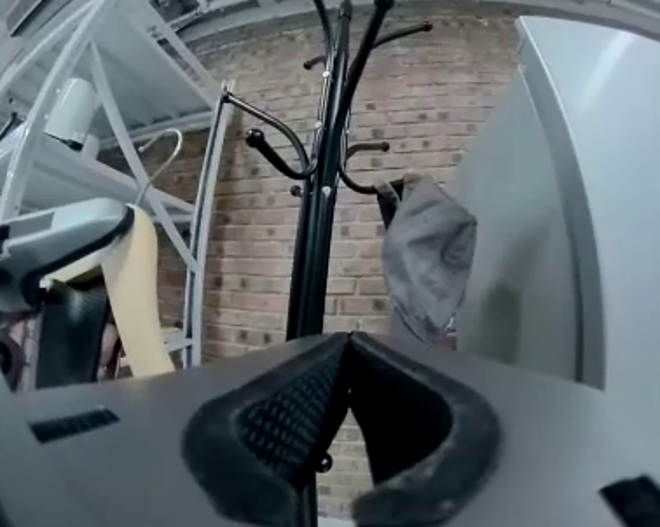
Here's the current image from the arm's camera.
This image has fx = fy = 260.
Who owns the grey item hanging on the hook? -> Can't tell from the photo.
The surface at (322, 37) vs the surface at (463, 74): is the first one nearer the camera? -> no
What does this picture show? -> A robot gripper is in front of a black coat stand with a grey cloth item hanging from it, with a brick wall behind, white metal shelving on the left and a large pale panel or cabinet on the right.
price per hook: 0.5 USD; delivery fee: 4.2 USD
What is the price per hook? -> The price per hook is 0.5 USD.
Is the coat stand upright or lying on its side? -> The coat stand is upright.
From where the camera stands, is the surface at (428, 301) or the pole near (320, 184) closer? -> surface at (428, 301)
